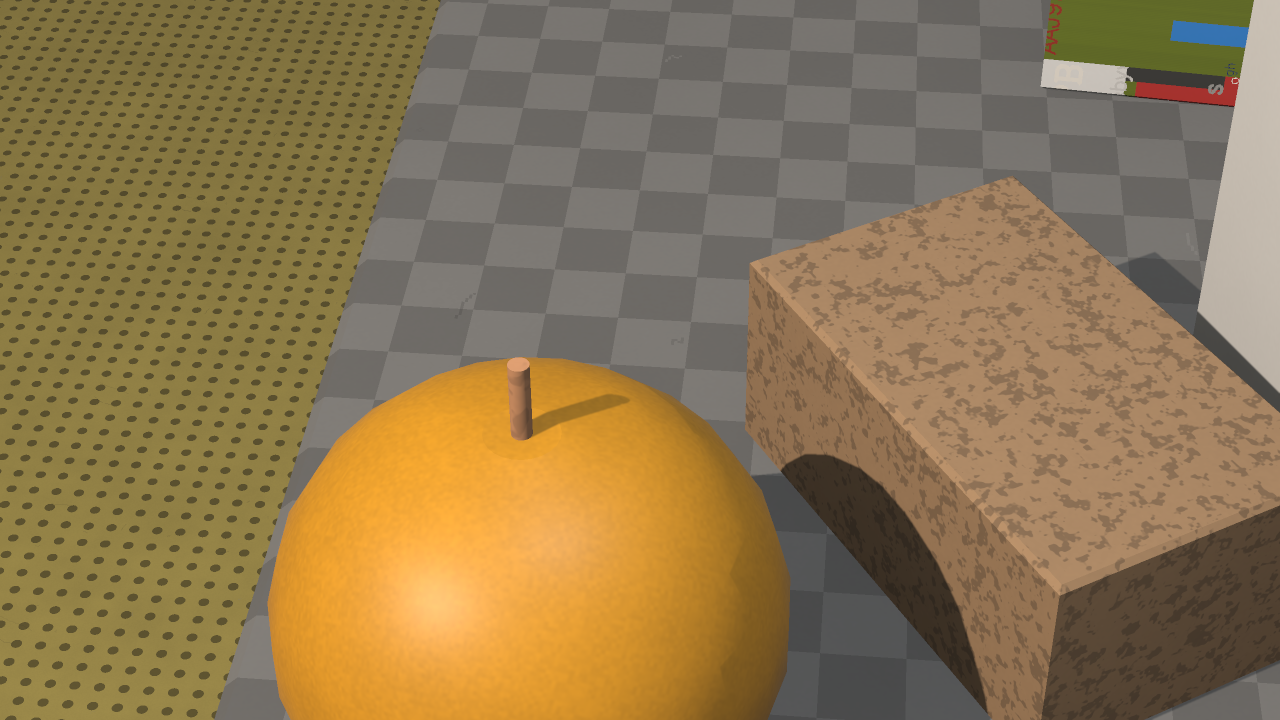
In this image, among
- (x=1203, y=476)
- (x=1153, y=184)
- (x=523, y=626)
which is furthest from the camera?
(x=1153, y=184)

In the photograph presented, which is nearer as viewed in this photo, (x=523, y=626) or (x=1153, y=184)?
(x=523, y=626)

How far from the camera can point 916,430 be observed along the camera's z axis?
0.306m

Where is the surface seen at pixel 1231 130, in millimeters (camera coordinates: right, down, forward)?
(83, -32, 331)

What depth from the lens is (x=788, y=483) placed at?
0.347 m

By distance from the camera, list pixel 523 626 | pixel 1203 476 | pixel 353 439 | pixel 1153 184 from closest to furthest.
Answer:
pixel 523 626 < pixel 353 439 < pixel 1203 476 < pixel 1153 184

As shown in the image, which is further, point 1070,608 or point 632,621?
point 1070,608

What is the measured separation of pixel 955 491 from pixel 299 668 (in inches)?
3.41

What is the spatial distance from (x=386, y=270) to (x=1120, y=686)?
145 mm

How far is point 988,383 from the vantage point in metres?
0.313

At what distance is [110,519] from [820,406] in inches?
41.22

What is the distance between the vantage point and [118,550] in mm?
1303

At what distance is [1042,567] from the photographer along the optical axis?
0.941 ft

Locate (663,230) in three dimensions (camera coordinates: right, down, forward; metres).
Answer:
(0.004, -0.022, 0.395)

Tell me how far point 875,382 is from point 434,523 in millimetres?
77

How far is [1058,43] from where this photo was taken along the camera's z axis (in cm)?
42.0

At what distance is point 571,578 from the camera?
25.8 cm

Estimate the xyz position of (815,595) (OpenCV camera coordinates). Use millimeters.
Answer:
(24, 33, 329)

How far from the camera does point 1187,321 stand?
0.376m

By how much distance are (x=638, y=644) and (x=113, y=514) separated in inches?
43.61

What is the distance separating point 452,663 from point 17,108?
1.460 m

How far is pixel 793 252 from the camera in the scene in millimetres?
336
